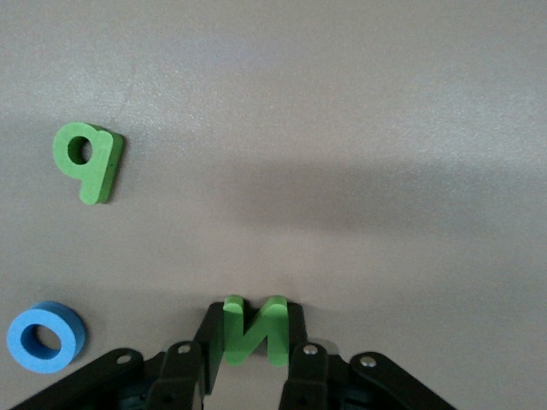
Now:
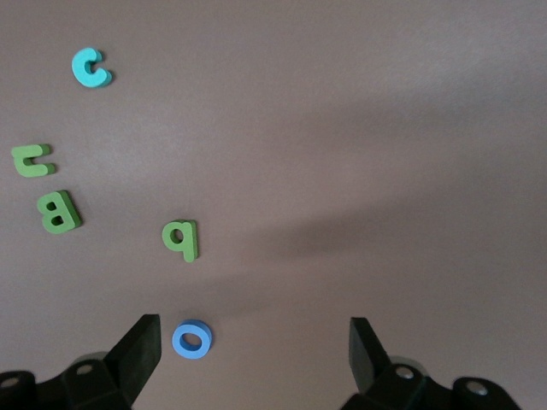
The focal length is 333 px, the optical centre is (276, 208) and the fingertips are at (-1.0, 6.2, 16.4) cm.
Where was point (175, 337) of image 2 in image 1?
[16, 326]
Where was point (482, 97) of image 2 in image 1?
out of view
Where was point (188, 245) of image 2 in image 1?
[96, 173]
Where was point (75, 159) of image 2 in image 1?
out of view
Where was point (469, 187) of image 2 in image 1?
out of view
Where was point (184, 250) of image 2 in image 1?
[84, 180]
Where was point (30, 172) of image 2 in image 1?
out of view
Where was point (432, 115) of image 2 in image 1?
out of view
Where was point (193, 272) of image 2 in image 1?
[89, 225]
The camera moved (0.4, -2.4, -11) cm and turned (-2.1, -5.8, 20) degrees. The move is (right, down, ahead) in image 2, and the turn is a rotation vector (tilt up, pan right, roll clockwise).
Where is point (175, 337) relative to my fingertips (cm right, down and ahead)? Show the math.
Same point in image 1: (16, 326)
Lens distortion: small
Without the rotation = (16, 326) rotated by (2.1, 5.8, -20) degrees = (117, 375)
Parallax in x = 117 − 175 = -58 px
Pixels from centre = 117 − 276 = -159 px
Depth = (focal length × move right − pixels from centre × move ahead) ÷ parallax = (333 × 0.4 − (-159) × (-11)) ÷ (-58) = (133.2 − 1749) ÷ (-58) = -1615.8 ÷ (-58) = 27.9 cm
Right of the camera = (x − centre x) × depth ÷ focal length = (175 − 276) × 27.9 ÷ 333 = -8.5 cm
Down from the camera = (y − centre y) × depth ÷ focal length = (337 − 208) × 27.9 ÷ 333 = 10.8 cm
Offset = (right, down, depth) − fingertips = (-8.5, 10.8, 27.9) − (-1.0, 6.2, 16.4) = (-7.5, 4.6, 11.5) cm
Would closing now pinch that exact spot? no
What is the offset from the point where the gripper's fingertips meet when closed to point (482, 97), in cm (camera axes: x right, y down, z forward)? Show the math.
Same point in image 1: out of view, so can't triangulate
Depth ≈ 23.3 cm
Right of the camera ≈ 14.6 cm
Down from the camera ≈ -7.9 cm
Offset = (right, down, depth) − fingertips = (14.6, -7.9, 23.3) − (-1.0, 6.2, 16.4) = (15.6, -14.1, 6.9) cm
Would closing now pinch that exact spot? no
